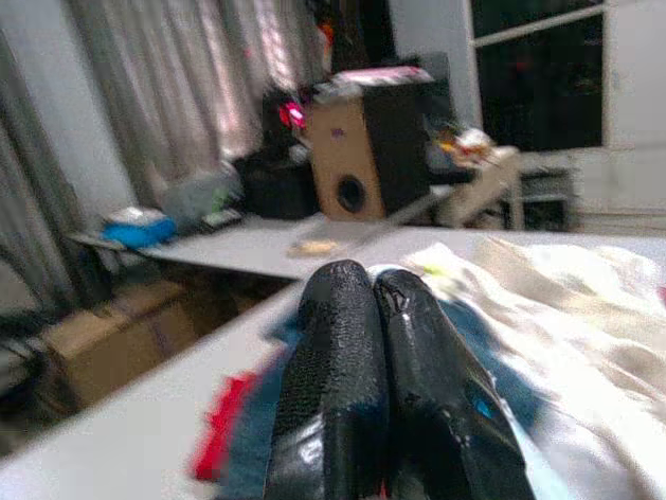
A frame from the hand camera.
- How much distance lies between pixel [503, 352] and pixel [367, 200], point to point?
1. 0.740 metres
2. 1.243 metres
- 1.
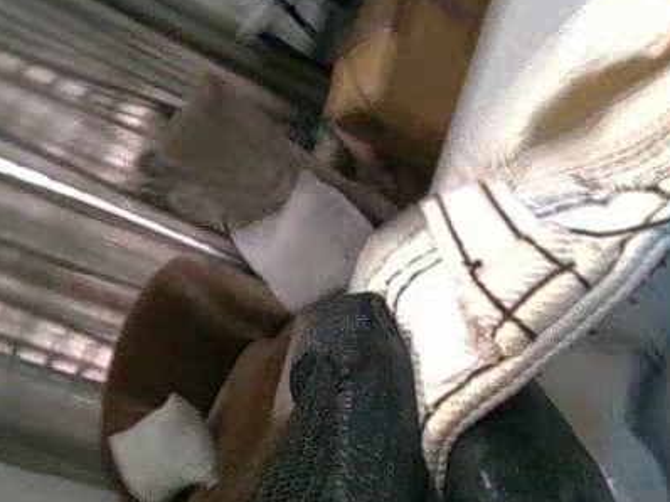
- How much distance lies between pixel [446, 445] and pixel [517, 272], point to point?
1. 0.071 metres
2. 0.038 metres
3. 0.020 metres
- 3.
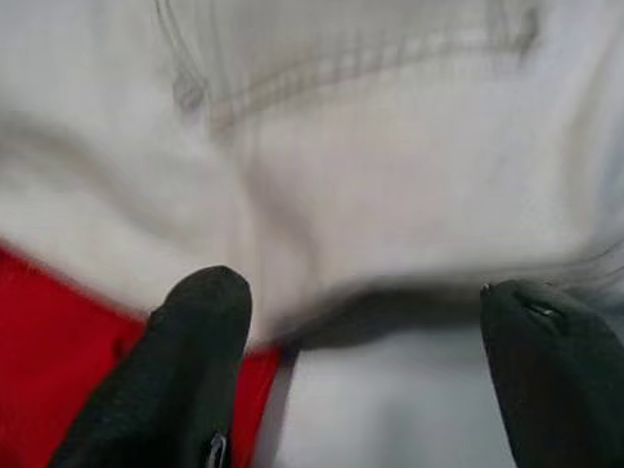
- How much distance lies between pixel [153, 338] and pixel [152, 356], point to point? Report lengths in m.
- 0.004 metres
